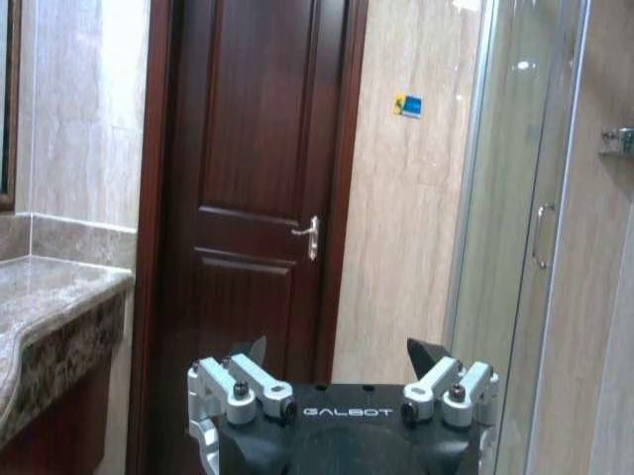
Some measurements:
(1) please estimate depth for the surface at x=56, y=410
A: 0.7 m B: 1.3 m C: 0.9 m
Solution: C
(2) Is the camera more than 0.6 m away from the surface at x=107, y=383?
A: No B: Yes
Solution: B
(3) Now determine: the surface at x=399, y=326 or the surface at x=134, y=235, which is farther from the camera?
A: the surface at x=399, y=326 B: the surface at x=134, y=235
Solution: A
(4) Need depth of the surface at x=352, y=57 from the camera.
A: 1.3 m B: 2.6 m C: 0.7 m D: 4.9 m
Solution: A
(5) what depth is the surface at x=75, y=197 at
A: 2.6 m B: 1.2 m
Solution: B
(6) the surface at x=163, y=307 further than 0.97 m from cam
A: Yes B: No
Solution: A
